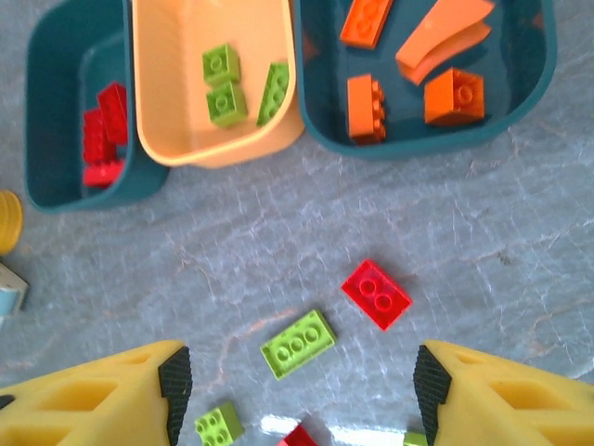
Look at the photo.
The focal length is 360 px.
The arm brings its fingertips to the orange brick at column 364, row 90 by translating the gripper 5 cm right, 4 cm up and 23 cm forward.
To center the one-stud green brick at column 219, row 60 on the tool axis, the gripper moves 8 cm left and 6 cm up.
In the wrist camera view, aligning the jaws with the orange tub at column 174, row 32 takes a move of 14 cm left and 8 cm up.
